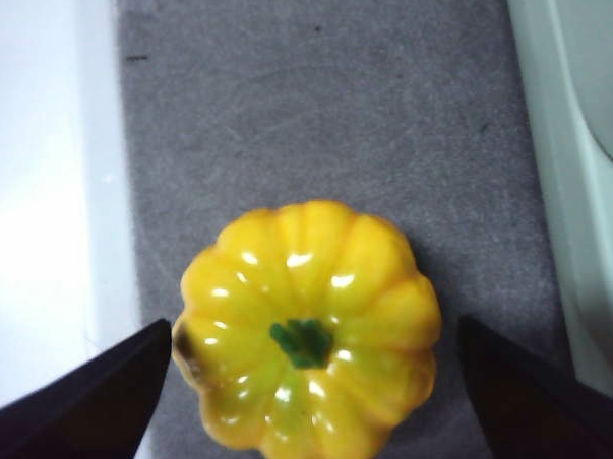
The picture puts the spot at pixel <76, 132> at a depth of 18.8 cm.
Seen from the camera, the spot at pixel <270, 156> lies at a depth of 18.2 cm.
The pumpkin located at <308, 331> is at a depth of 12.1 cm.
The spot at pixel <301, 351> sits 11.9 cm from the camera.
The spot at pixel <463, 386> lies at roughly 16.9 cm from the camera.
